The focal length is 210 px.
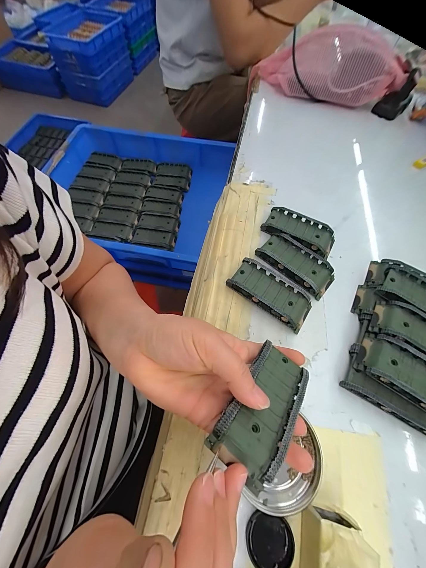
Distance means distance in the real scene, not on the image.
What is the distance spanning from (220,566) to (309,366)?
17.2cm

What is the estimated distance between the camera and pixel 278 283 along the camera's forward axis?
0.255 metres

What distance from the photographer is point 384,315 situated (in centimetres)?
23.3

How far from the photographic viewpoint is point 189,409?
150 millimetres

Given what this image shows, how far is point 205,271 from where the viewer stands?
27.1 centimetres

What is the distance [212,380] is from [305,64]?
0.707m

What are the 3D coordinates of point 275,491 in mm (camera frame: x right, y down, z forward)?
(53, 177, 183)

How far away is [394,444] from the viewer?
203 mm

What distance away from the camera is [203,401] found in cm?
15.5

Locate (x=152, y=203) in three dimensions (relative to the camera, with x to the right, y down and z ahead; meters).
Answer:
(-0.153, -0.204, 0.540)

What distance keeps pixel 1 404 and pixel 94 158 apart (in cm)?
66.3

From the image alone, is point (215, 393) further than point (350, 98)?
No

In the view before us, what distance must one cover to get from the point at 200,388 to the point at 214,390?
11 millimetres

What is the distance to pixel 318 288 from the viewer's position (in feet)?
0.847

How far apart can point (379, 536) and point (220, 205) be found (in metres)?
0.385

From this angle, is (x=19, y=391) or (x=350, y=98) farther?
(x=350, y=98)

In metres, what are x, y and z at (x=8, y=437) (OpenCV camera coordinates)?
(-0.127, 0.096, 0.132)

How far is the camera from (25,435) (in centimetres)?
13.9

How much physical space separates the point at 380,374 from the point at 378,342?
3.3 cm

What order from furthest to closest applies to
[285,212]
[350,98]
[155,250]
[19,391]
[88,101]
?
[88,101]
[350,98]
[155,250]
[285,212]
[19,391]

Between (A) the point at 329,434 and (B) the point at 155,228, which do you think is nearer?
(A) the point at 329,434

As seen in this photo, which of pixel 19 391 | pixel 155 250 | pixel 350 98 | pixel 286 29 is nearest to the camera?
pixel 19 391

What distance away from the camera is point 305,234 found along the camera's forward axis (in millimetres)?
292
